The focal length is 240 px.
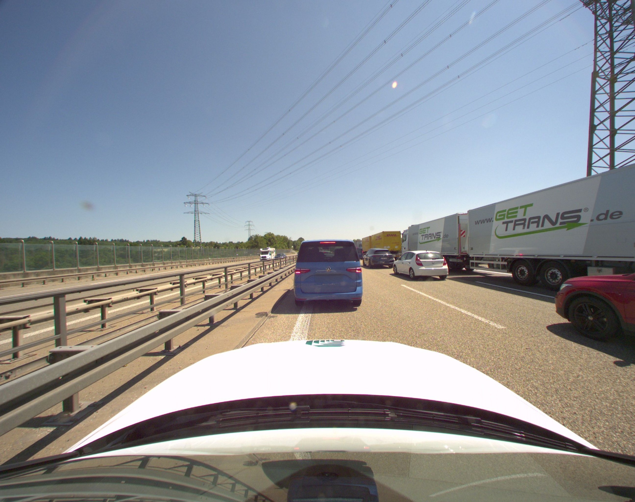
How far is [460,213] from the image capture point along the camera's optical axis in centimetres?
1422

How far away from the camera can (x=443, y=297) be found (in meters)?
7.57

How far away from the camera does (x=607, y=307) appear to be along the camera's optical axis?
376cm

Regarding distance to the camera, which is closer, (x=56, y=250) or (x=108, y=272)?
(x=56, y=250)

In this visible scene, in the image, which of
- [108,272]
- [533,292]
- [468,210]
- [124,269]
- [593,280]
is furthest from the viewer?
[124,269]

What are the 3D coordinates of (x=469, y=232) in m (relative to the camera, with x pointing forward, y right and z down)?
(12.77, 7.91, -0.91)

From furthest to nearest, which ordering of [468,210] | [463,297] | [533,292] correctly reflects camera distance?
1. [468,210]
2. [533,292]
3. [463,297]

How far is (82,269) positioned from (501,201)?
112 feet

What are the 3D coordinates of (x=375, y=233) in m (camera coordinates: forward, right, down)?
(37.17, 8.36, -2.41)

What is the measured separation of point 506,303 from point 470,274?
27.5 feet

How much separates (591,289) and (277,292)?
25.2 feet

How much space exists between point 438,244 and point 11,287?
31710 mm

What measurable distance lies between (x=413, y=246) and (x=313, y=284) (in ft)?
56.6

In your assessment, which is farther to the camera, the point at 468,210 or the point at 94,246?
the point at 94,246

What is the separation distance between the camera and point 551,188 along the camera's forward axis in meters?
8.32

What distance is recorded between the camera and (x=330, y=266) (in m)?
6.17

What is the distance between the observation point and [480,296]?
7541mm

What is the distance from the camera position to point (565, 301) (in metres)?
4.46

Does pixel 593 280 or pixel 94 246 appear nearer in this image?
pixel 593 280

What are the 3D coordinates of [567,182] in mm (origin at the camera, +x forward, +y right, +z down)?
(7762, 8030, -2152)

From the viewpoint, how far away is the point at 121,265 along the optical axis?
2788 centimetres

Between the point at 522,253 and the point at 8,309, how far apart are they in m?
19.6

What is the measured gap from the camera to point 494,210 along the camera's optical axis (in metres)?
11.0
